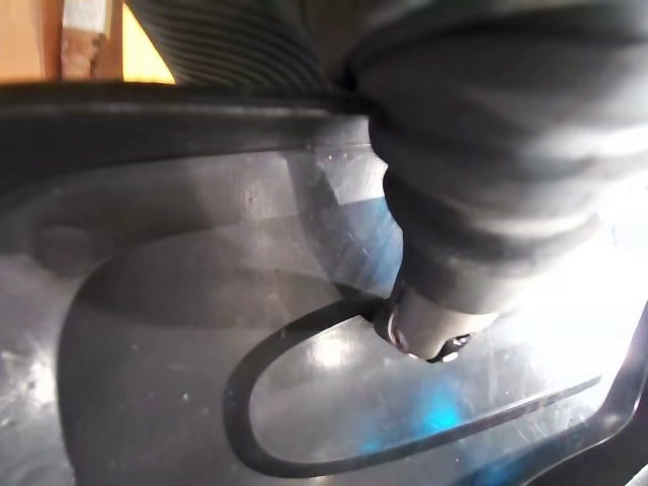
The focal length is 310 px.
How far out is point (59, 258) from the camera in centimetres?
9.0

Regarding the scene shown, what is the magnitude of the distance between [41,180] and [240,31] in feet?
0.222

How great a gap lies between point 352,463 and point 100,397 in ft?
0.352

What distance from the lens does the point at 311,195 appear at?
107 millimetres

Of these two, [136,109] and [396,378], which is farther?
[396,378]

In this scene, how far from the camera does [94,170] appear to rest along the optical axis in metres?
0.081

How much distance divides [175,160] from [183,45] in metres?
0.051

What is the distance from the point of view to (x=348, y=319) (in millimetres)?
123

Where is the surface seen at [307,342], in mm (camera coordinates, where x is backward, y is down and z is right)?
(-121, 36, -10)

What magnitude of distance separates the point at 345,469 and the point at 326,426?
0.026 metres

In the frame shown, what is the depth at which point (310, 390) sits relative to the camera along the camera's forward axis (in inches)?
4.97

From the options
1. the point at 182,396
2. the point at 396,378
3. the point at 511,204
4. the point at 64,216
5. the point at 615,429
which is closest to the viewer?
the point at 511,204

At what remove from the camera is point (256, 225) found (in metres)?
0.106

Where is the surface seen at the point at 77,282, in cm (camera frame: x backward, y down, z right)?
(-9.4, 1.0, -7.9)

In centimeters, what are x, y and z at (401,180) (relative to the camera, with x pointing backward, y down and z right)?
(-7.0, -1.6, 1.6)

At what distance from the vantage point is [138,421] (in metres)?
0.107

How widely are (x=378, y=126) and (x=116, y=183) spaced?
0.240 feet

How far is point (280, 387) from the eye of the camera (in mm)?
122

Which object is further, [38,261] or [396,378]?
[396,378]

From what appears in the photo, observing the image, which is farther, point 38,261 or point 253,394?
point 253,394

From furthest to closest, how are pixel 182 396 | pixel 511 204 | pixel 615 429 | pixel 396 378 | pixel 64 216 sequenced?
pixel 615 429 > pixel 396 378 > pixel 182 396 > pixel 64 216 > pixel 511 204

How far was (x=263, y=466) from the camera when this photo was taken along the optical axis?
0.414 ft

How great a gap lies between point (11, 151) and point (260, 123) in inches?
2.24
